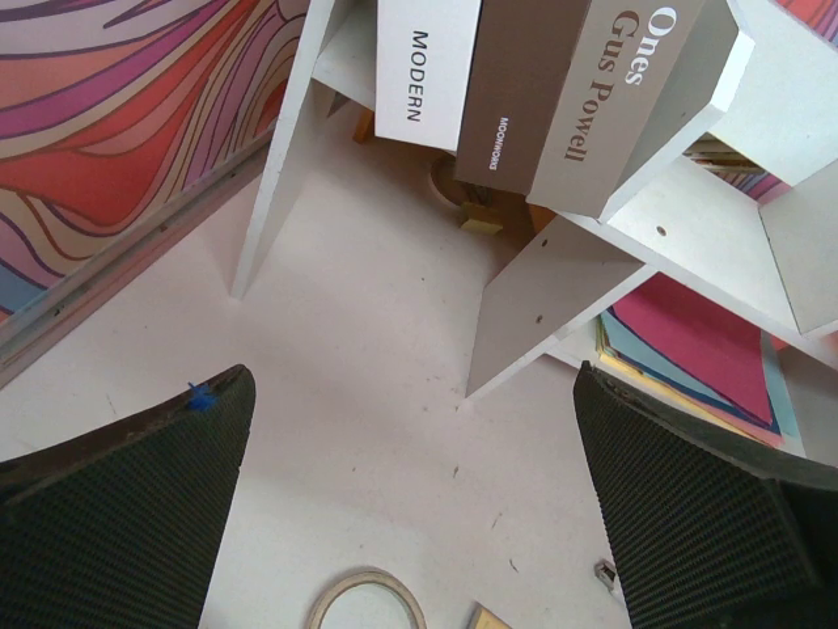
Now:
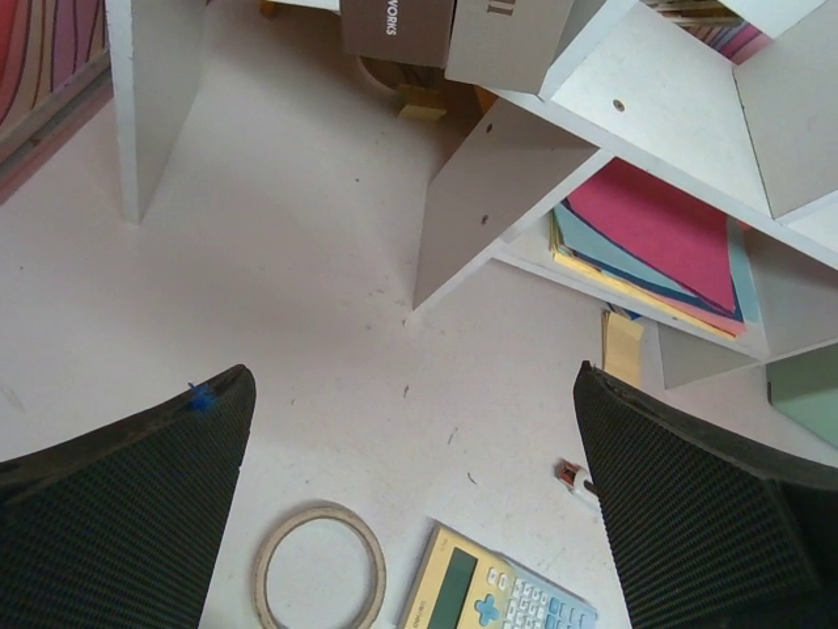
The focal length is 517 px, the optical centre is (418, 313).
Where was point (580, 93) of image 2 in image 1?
[630, 219]
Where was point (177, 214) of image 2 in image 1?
[272, 294]
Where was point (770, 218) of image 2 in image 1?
[798, 333]
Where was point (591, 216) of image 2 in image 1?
[634, 325]
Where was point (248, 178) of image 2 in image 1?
[332, 270]
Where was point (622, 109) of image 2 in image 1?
[664, 234]
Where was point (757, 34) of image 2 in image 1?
[778, 182]
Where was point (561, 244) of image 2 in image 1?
[606, 346]
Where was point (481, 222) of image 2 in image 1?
[536, 320]
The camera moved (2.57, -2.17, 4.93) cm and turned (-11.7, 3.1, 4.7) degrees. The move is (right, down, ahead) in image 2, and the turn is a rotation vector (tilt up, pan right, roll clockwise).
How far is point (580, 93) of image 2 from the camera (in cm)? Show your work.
Same point in image 1: (630, 219)
Lens distortion: small
With the camera's turn undone = (630, 219) rotated by (11.7, -3.1, -4.7) degrees = (597, 90)
Disparity in x = 597 - 580 = 17 px
Pixels from centre = 597 - 418 = 179 px
Depth = (focal length · move right - pixels from centre · move ahead) / disparity = (517 · 2.57 - 179 · 4.93) / 17 = (1328.69 - 882.47) / 17 = 446.22 / 17 = 26.2 cm
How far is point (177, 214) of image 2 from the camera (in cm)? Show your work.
Same point in image 1: (272, 294)
Lens distortion: small
With the camera's turn undone = (272, 294) rotated by (11.7, -3.1, -4.7) degrees = (231, 199)
Disparity in x = 231 - 177 = 54 px
Pixels from centre = 231 - 418 = -187 px
Depth = (focal length · move right - pixels from centre · move ahead) / disparity = (517 · 2.57 - (-187) · 4.93) / 54 = (1328.69 - (-921.91)) / 54 = 2250.6 / 54 = 41.7 cm
